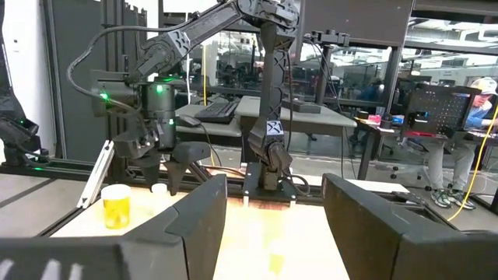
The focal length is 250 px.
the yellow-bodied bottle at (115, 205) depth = 42.1 cm
